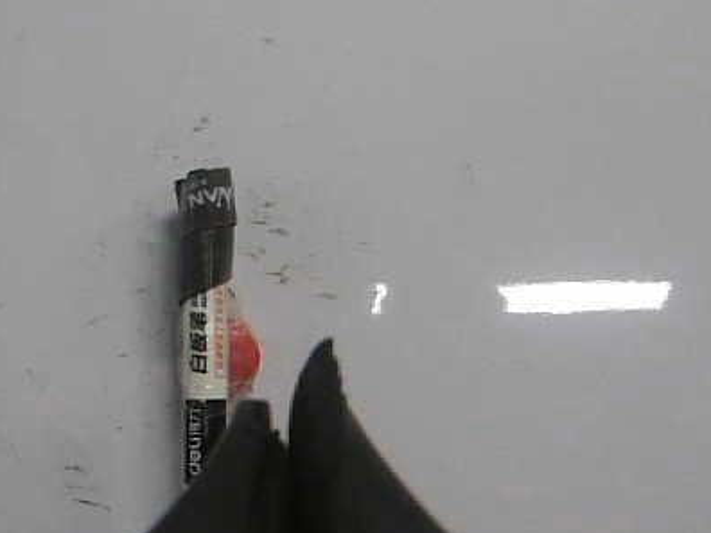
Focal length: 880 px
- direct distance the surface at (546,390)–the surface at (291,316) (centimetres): 9.9
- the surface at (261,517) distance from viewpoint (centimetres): 9.4
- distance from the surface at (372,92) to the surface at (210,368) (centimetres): 12.2
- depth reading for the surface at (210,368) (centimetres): 29.2
